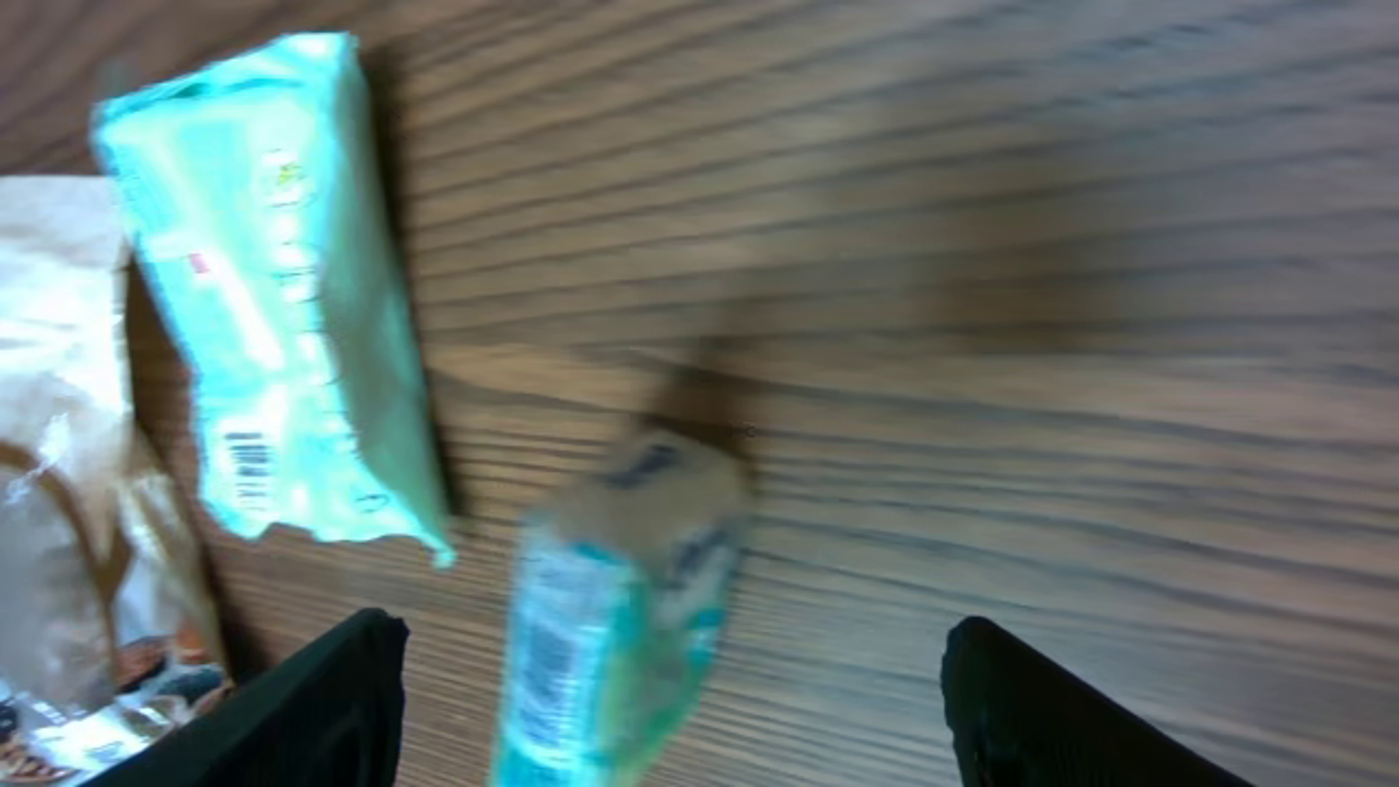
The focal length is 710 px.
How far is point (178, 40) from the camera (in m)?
0.190
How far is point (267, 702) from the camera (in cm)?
6.7
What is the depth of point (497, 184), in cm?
16.5
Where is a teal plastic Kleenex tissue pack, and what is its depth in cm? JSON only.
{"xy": [234, 145], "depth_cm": 15.2}
